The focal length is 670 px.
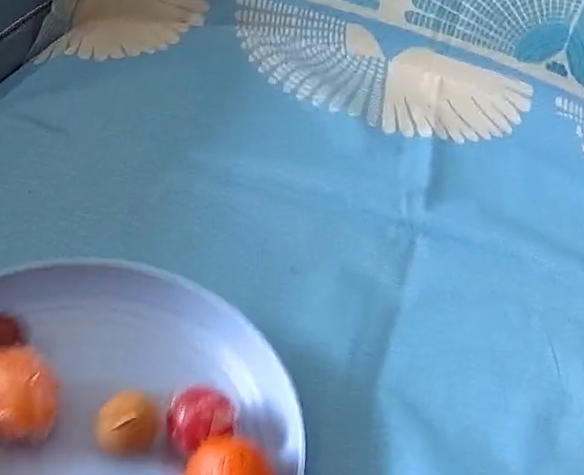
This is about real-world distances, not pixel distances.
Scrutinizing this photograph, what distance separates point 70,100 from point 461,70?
0.333 meters

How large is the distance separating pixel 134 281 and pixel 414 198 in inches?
8.06

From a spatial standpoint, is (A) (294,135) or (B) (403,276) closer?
(B) (403,276)

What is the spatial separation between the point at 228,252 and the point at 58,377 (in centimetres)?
13.1

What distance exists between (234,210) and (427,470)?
7.80 inches

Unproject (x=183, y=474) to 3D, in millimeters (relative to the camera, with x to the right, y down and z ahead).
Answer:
(-45, 99, 269)

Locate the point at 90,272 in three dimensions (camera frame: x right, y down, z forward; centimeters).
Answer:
(-10.0, 1.6, 32.7)

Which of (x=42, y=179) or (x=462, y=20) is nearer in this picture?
(x=42, y=179)

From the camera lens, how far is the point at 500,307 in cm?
38.9

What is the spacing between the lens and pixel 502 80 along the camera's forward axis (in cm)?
58.7

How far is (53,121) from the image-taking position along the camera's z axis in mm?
459

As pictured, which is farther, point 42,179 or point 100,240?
point 42,179

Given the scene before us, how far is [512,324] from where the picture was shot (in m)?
0.379

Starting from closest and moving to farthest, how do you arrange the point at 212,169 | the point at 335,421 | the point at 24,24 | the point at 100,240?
the point at 335,421 < the point at 100,240 < the point at 212,169 < the point at 24,24

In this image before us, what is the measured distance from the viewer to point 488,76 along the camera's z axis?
23.07 inches

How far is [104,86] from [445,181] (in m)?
0.264

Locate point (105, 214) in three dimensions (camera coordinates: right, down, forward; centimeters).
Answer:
(-11.0, -1.6, 39.7)

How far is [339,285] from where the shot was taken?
384 mm

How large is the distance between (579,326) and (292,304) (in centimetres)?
17.8

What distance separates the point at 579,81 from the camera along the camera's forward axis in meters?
0.581

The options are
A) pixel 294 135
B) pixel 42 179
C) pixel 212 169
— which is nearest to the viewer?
pixel 42 179

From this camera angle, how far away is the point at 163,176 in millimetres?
433

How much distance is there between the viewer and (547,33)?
0.569 m
